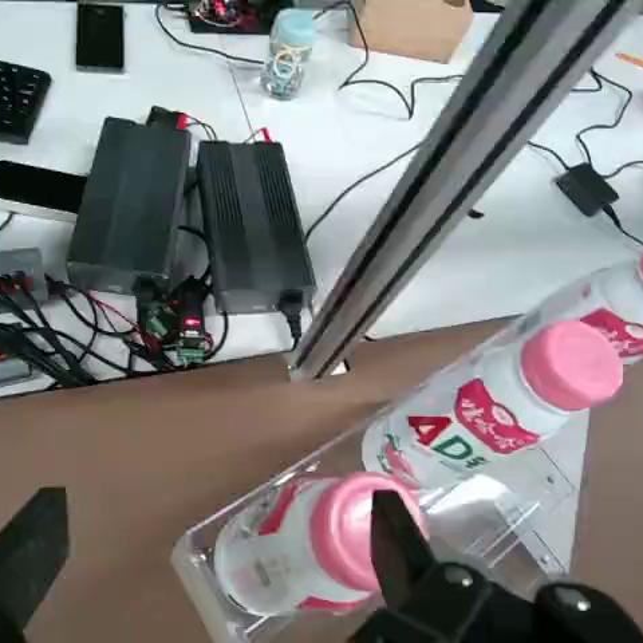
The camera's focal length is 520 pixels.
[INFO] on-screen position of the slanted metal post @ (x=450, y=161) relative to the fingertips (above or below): Above.
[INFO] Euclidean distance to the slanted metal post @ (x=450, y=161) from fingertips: 25.8 centimeters.
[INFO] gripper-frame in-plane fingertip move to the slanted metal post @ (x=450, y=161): Right by 12.8 centimeters and up by 13.2 centimeters.
